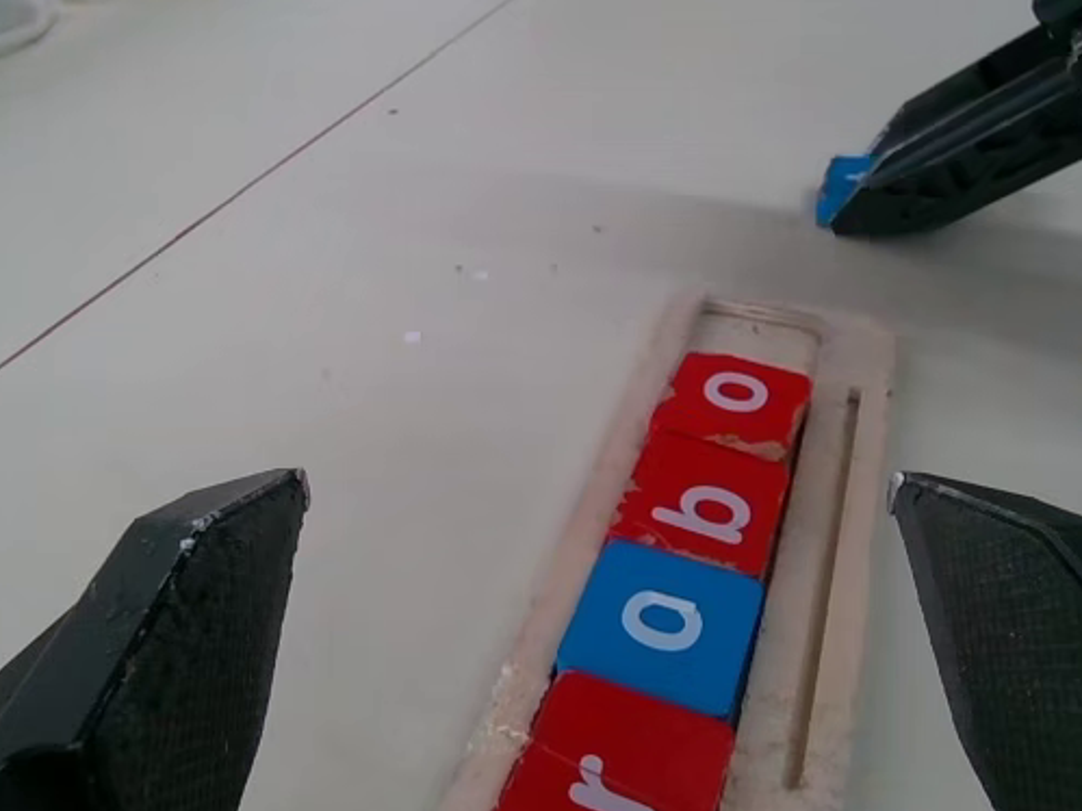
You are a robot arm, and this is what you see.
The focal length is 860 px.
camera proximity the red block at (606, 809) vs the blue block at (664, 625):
the red block
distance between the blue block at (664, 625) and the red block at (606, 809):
37 mm
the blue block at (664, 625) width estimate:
32 mm
